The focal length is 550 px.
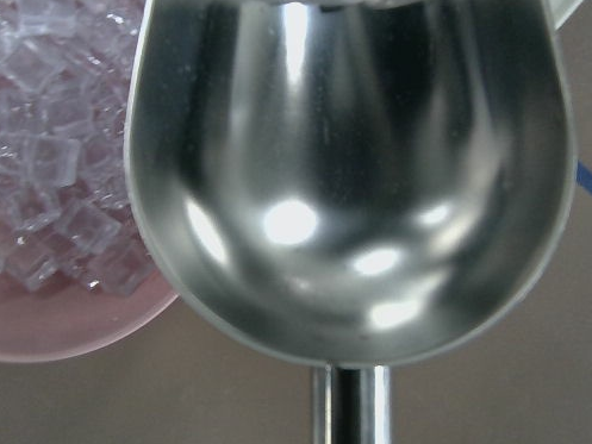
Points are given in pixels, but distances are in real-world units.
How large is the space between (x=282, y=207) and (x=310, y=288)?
2.2 centimetres

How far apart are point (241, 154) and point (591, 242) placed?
263mm

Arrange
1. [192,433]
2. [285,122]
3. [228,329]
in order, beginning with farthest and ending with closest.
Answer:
[192,433] → [285,122] → [228,329]

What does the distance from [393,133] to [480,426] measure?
0.843 ft

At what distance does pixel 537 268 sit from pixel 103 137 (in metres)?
0.216

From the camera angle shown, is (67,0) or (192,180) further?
(67,0)

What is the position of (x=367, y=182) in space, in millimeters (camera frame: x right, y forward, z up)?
(18, 141, 10)

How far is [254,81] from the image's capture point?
149mm

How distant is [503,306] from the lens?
13.1 centimetres

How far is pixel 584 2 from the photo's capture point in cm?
31.5

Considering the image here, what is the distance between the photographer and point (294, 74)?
150mm

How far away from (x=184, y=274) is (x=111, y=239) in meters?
0.167

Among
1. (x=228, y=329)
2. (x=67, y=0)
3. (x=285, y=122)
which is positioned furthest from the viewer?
(x=67, y=0)

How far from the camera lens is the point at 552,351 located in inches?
12.98

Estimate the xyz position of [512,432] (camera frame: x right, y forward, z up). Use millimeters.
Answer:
(130, 334, -127)

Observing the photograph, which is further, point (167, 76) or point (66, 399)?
point (66, 399)

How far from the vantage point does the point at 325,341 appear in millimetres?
124

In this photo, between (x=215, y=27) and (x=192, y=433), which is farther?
(x=192, y=433)

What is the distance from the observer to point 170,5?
0.439 feet

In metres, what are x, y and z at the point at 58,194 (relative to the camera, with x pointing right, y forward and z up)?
(-0.120, 0.279, 0.014)

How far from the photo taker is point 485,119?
0.471 ft

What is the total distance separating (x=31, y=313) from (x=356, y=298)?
0.217 meters

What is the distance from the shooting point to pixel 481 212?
0.142 m
